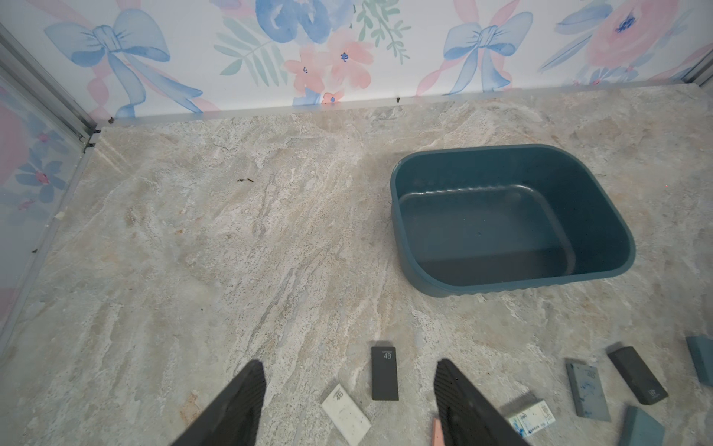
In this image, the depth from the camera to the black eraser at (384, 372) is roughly 24.6 centimeters.
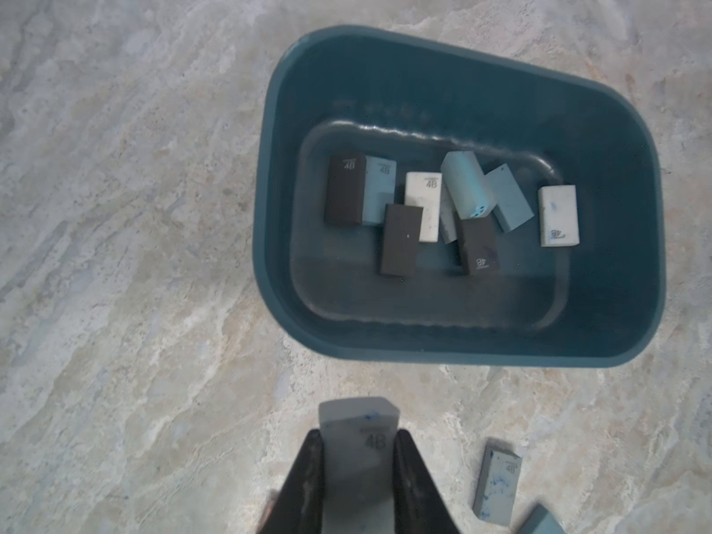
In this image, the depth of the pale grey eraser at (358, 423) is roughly 8.6 centimeters.
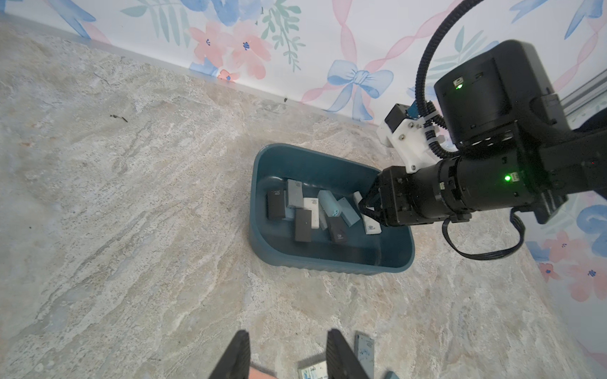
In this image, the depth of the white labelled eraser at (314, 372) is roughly 26.7 centimeters.
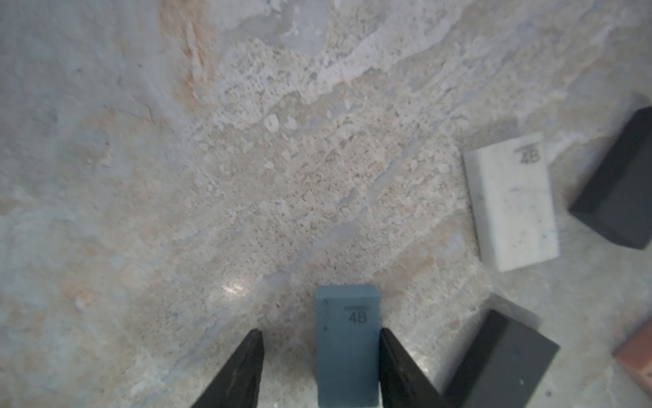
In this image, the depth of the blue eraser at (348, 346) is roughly 8.7 centimeters.
